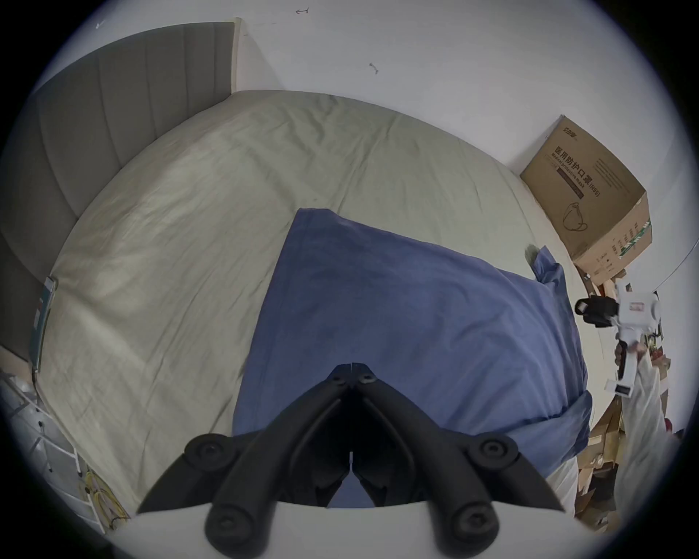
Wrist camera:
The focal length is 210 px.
Q1. Of point <532, 305> and point <230, 353>, which sits deeper in the scene?
A1. Point <532, 305>

Q2. Point <475, 214> and point <172, 285>: which of them is farther from the lens?
A2. Point <475, 214>

Q3. Which object, point <328, 136> or point <277, 345>, has more distance to the camera?
A3. Point <328, 136>

Q4. Work out how far point <450, 295> is from the camera's viewpoint. (Unit: centimeters)
A4. About 23.7 centimetres

Q5. Taking depth into account, what's the distance between point <450, 295> and point <230, 353> (centimeters)?
A5. About 24.6 centimetres

